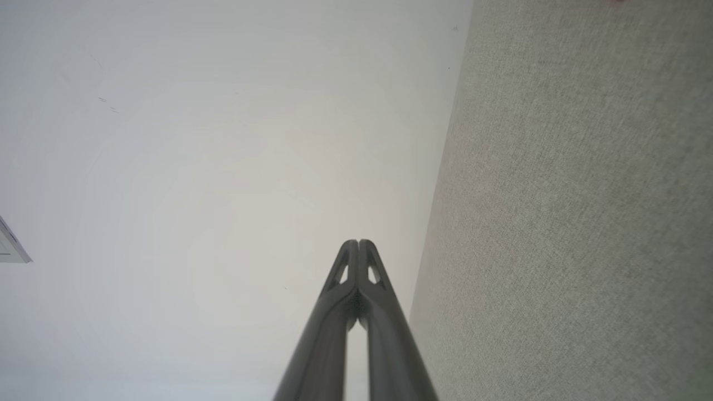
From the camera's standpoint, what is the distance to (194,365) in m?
0.982

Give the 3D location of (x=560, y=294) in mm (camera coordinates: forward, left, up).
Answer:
(161, -122, -58)

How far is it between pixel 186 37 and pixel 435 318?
2.086 ft

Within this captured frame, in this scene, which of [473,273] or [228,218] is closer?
[473,273]

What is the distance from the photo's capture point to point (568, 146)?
157 millimetres

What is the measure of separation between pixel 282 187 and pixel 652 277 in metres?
0.618

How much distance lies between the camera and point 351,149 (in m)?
0.611

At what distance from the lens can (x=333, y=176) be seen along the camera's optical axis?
2.099 feet

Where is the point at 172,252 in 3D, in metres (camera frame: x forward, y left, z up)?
(0.726, 0.495, -0.145)

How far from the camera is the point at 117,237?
2.320ft

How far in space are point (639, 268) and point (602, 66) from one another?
0.331 feet

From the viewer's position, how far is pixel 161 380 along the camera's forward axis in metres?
1.033

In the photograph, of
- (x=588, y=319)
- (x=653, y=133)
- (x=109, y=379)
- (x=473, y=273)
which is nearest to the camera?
(x=653, y=133)

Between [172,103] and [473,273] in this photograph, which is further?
[172,103]

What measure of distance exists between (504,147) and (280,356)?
1.021 meters

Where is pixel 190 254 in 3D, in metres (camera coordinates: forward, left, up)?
(0.727, 0.447, -0.152)

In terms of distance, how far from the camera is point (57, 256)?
680 mm

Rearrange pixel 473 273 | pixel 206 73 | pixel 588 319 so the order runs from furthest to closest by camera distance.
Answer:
pixel 206 73, pixel 473 273, pixel 588 319

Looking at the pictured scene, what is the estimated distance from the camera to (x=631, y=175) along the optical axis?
0.398 ft

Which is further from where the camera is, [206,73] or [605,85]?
[206,73]

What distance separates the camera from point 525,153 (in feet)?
0.636

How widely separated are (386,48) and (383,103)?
101 mm

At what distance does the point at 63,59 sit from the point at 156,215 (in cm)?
36.6
